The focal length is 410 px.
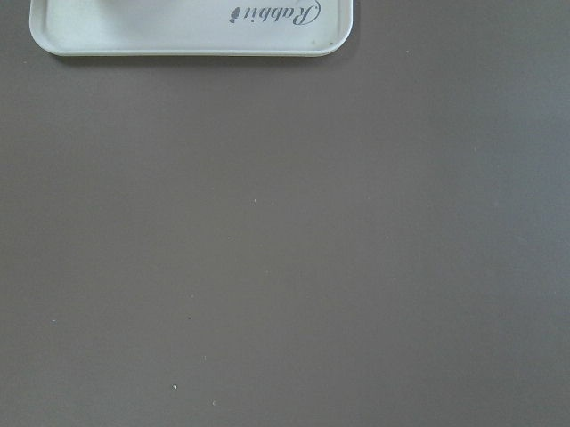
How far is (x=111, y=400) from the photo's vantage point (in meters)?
0.367

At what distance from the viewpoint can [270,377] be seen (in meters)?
0.367

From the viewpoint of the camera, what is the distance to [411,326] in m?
0.370

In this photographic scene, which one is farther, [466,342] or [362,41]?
[362,41]

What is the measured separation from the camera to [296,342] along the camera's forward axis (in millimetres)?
370

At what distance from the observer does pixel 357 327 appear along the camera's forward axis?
370 mm

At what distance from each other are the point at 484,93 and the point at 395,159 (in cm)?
10.6

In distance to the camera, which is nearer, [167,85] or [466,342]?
[466,342]

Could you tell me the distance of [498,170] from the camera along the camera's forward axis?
382 mm

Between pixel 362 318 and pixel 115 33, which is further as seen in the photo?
pixel 115 33

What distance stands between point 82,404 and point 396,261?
30.9cm

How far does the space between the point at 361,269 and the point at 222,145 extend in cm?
17.2

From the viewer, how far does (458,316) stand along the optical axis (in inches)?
14.56

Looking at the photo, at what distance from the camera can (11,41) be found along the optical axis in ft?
1.316

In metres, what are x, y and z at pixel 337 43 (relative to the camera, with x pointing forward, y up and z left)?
(0.391, 0.164, -0.050)

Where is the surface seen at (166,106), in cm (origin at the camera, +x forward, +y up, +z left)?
(39.2, 10.4, 11.2)

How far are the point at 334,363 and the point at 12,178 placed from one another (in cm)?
34.3

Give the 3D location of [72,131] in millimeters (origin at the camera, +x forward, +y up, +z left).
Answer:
(392, 80, 201)

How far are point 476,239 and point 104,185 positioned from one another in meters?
0.346

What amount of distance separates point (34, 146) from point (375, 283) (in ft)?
1.126

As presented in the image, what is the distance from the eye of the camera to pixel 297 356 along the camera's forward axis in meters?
0.368
